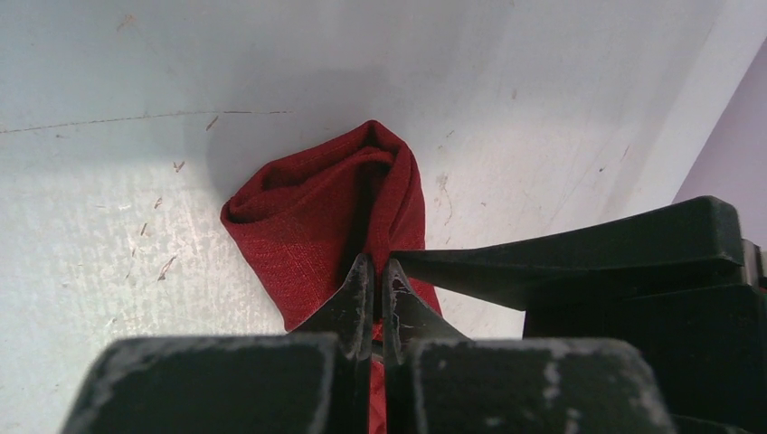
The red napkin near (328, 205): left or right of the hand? left
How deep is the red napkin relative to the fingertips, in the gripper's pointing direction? approx. 2.2cm
